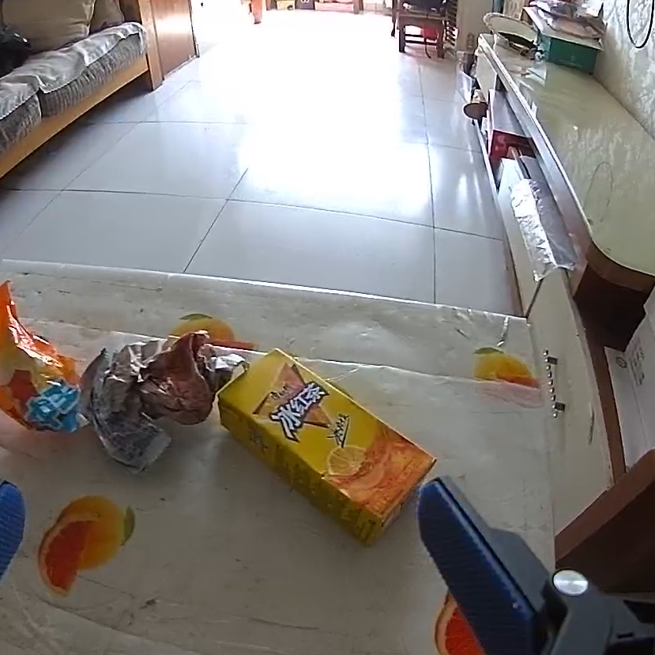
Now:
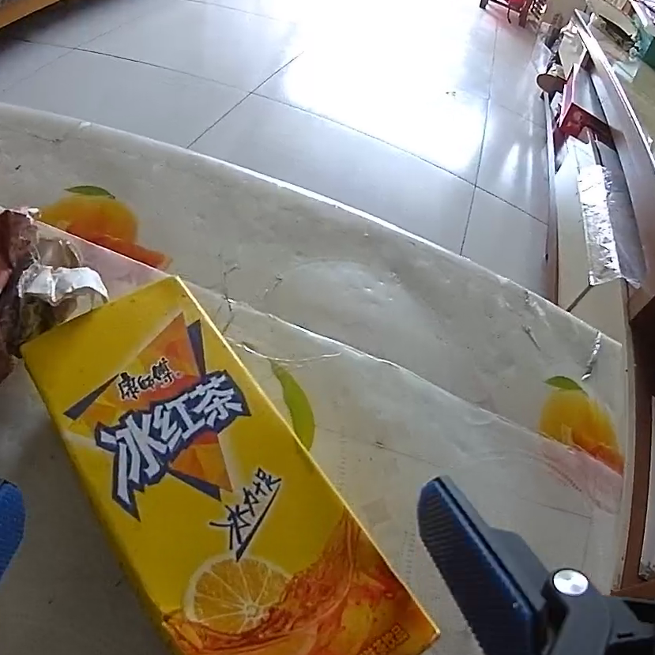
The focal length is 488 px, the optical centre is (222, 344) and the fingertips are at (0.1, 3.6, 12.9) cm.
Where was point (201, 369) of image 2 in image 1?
[303, 382]
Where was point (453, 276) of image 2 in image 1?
[409, 314]
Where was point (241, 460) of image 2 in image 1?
[330, 411]
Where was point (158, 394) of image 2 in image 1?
[289, 396]
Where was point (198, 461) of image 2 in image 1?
[314, 415]
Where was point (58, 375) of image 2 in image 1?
[242, 399]
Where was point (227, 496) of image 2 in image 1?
[330, 426]
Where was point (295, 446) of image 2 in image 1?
[353, 403]
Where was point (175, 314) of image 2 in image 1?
[283, 364]
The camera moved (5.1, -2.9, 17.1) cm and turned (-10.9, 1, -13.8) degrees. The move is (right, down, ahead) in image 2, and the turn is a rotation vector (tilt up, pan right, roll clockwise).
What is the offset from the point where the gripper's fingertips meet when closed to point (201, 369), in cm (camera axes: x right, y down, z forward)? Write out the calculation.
Match in image 1: (303, 382)
Lens distortion: small
Without the rotation = (303, 382) rotated by (10.9, -1, 13.8) degrees = (294, 307)
Shift in x = 294 - 201 = 93 px
Pixels from centre = 294 - 222 = 72 px
Depth = (focal length * move right - pixels from centre * move ahead) / shift = (488 * 5.1 - 72 * 17.1) / 93 = (2488.8 - 1231.2) / 93 = 1257.6 / 93 = 13.5 cm
Right of the camera = (x - centre x) * depth / focal length = (201 - 222) * 13.5 / 488 = -0.6 cm
Down from the camera = (y - centre y) * depth / focal length = (369 - 344) * 13.5 / 488 = 0.7 cm
From the fingertips = (right, down, depth) - fingertips = (-0.6, 0.7, 13.5) - (0.1, 3.6, 12.9) = (-0.7, -2.9, 0.6) cm
Between the fingers? no
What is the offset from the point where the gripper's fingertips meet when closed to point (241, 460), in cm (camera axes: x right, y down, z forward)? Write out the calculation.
Match in image 1: (330, 411)
Lens distortion: small
Without the rotation = (330, 411) rotated by (10.9, -1, 13.8) degrees = (312, 341)
Shift in y = 341 - 460 = -119 px
Pixels from centre = 341 - 344 = -3 px
Depth = (focal length * move down - pixels from centre * move ahead) / shift = (488 * (-2.9) - (-3) * 17.1) / (-119) = (-1415.2 - (-51.3)) / (-119) = -1363.9 / (-119) = 11.5 cm
Right of the camera = (x - centre x) * depth / focal length = (241 - 222) * 11.5 / 488 = 0.4 cm
Down from the camera = (y - centre y) * depth / focal length = (460 - 344) * 11.5 / 488 = 2.7 cm
From the fingertips = (right, down, depth) - fingertips = (0.4, 2.7, 11.5) - (0.1, 3.6, 12.9) = (0.3, -0.9, -1.4) cm
Between the fingers? maybe
